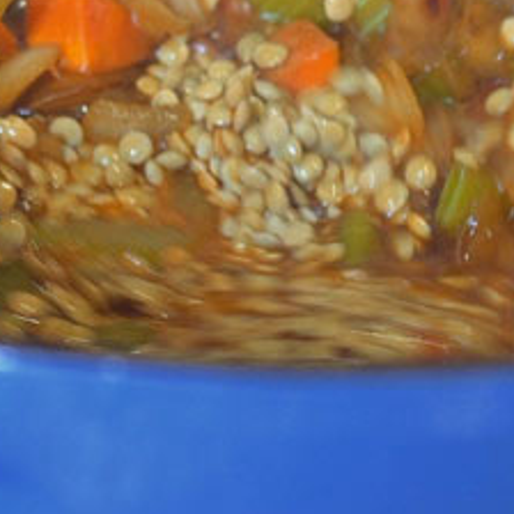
The orange carrot piece at [86, 30] is at a depth of 485 mm.
